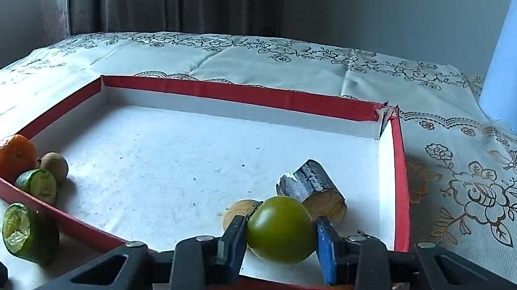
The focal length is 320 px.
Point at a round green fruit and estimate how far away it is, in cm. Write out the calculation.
Pixel: (282, 231)
Opposite edges: (281, 196), (281, 263)
Span in the image = 263 - 196 = 67 px
True span: about 2.8 cm
Depth = focal length * true span / span in the image = 320 * 2.8 / 67 = 13.4 cm
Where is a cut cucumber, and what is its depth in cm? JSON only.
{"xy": [38, 183], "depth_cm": 17.6}
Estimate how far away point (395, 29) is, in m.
1.027
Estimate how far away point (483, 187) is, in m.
0.237
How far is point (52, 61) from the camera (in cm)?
48.6
